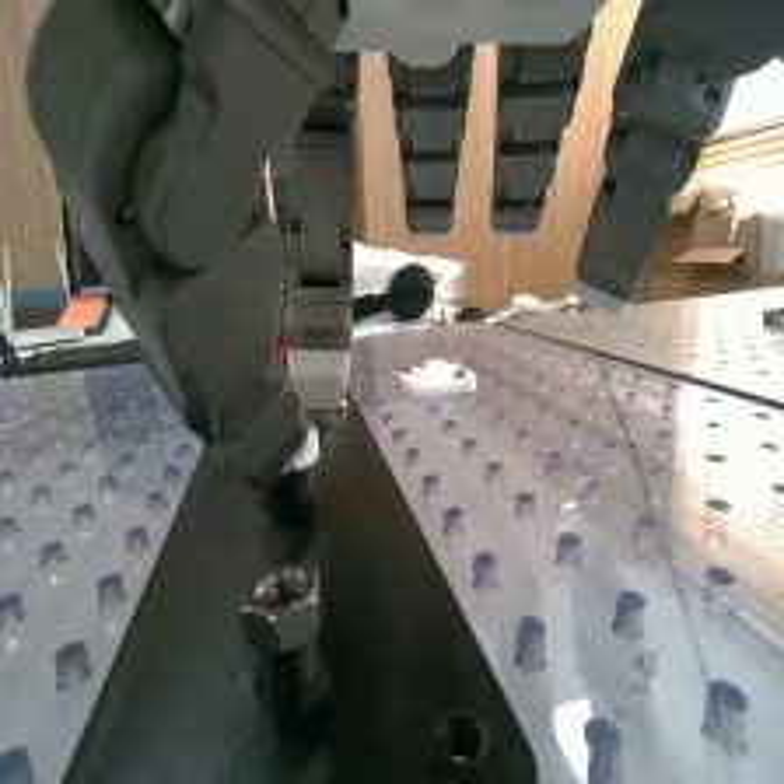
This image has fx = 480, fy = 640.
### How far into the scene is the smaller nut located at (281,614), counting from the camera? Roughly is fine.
The depth is 8 cm.

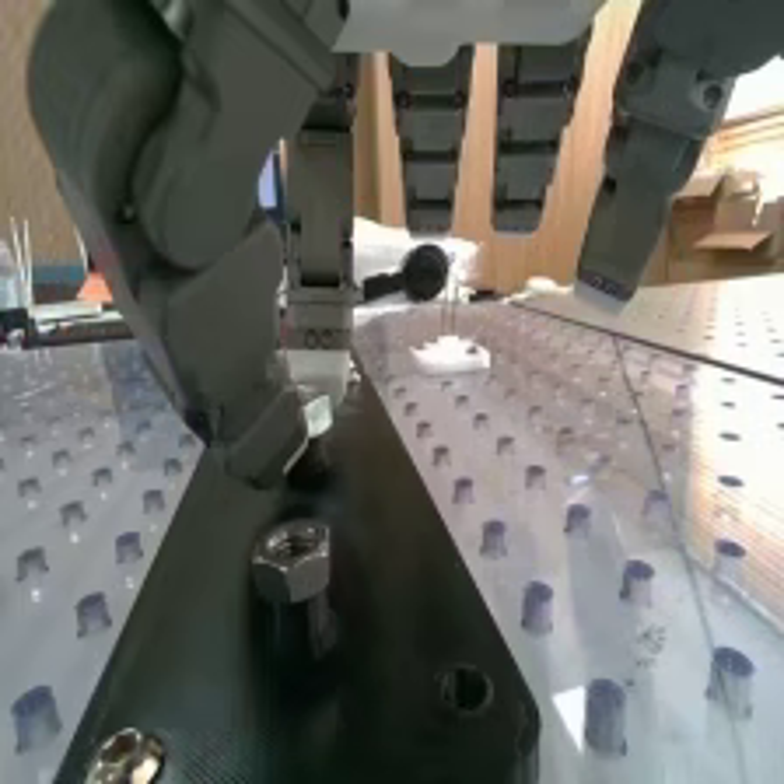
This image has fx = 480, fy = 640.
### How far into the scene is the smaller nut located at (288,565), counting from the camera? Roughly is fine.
The depth is 8 cm.

